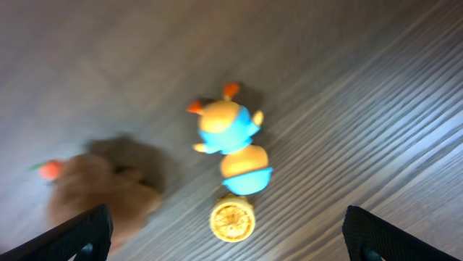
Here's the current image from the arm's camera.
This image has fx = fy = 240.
- Because of the plush, which side of the frame is the risky lane, left or right?
= left
- For someone looking through this camera's viewfinder, is the plush on their right or left?
= left
